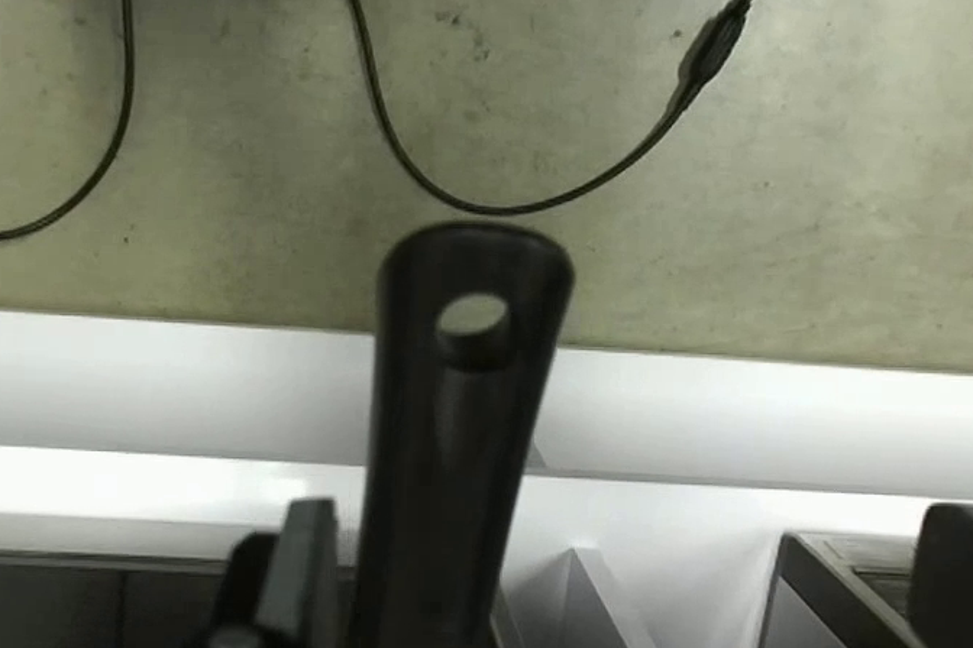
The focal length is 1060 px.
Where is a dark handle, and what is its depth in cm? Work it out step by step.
Location: (459, 375)
Opposite edges: (370, 447), (518, 482)
Apparent size = sqrt((518 - 370)^2 + (482 - 447)^2) = 152 px
Physical size: about 2.6 cm
Depth = focal length * physical size / apparent size = 1060 * 2.6 / 152 = 18.1 cm
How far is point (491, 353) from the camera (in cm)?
16.7
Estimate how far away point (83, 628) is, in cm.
57.1
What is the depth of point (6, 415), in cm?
108.3
